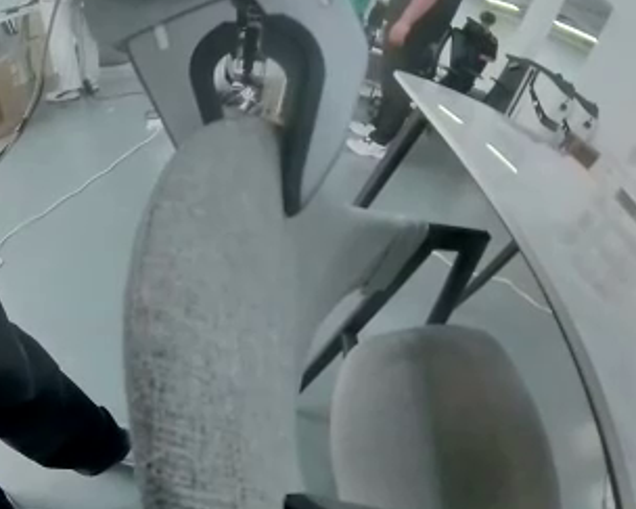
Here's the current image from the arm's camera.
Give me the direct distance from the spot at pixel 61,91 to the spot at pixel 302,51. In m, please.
2.947 metres.
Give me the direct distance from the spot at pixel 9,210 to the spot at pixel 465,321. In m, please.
2.043 metres.
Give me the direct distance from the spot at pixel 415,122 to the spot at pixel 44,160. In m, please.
1.758 metres.
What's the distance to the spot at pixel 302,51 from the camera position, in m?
0.137 metres.
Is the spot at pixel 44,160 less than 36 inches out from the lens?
No.
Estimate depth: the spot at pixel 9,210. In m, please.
1.010 metres.
